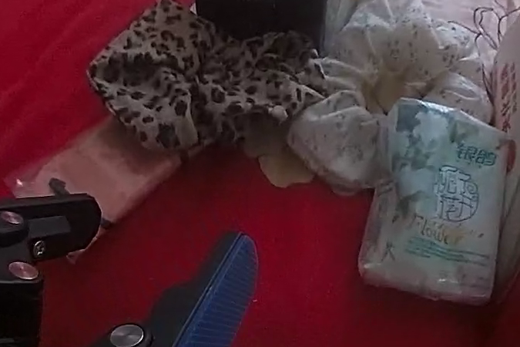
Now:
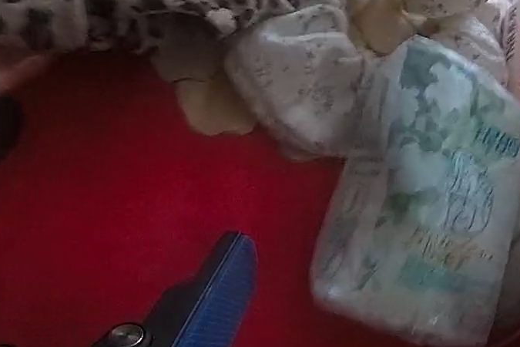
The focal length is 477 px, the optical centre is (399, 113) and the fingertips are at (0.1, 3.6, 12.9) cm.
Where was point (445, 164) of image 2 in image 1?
[431, 175]
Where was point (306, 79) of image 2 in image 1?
[340, 141]
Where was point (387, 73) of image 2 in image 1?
[388, 125]
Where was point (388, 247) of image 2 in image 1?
[398, 232]
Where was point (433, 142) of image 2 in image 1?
[420, 162]
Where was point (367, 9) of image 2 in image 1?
[378, 86]
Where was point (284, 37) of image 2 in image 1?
[320, 116]
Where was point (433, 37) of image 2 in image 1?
[427, 94]
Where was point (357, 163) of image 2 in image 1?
[380, 187]
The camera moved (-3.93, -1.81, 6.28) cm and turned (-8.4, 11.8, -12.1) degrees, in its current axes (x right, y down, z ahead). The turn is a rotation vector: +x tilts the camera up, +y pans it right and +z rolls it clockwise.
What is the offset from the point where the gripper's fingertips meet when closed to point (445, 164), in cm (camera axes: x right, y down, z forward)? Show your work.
Same point in image 1: (431, 175)
Lens distortion: small
With the camera's turn undone = (431, 175) rotated by (8.4, -11.8, 12.1) degrees = (327, 100)
Disparity in x = 327 - 445 = -118 px
Pixels from centre = 327 - 399 = -72 px
Depth = (focal length * move right - pixels from centre * move ahead) / disparity = (477 * (-3.93) - (-72) * 6.28) / (-118) = (-1874.61 - (-452.16)) / (-118) = -1422.45 / (-118) = 12.1 cm
Right of the camera = (x - centre x) * depth / focal length = (445 - 399) * 12.1 / 477 = 1.2 cm
Down from the camera = (y - centre y) * depth / focal length = (164 - 113) * 12.1 / 477 = 1.3 cm
Offset = (right, down, depth) - fingertips = (1.2, 1.3, 12.1) - (0.1, 3.6, 12.9) = (1.1, -2.3, -0.8) cm
Would closing now pinch that exact spot? no
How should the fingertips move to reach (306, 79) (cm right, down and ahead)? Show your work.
Same point in image 1: (340, 141)
Lens distortion: small
With the camera's turn undone = (340, 141) rotated by (8.4, -11.8, 12.1) degrees = (239, 46)
Disparity in x = 239 - 306 = -67 px
Pixels from centre = 239 - 399 = -160 px
Depth = (focal length * move right - pixels from centre * move ahead) / disparity = (477 * (-3.93) - (-160) * 6.28) / (-67) = (-1874.61 - (-1004.8)) / (-67) = -869.81 / (-67) = 13.0 cm
Right of the camera = (x - centre x) * depth / focal length = (306 - 399) * 13.0 / 477 = -2.5 cm
Down from the camera = (y - centre y) * depth / focal length = (79 - 113) * 13.0 / 477 = -0.9 cm
Offset = (right, down, depth) - fingertips = (-2.5, -0.9, 13.0) - (0.1, 3.6, 12.9) = (-2.6, -4.5, 0.1) cm
Would closing now pinch that exact spot? no
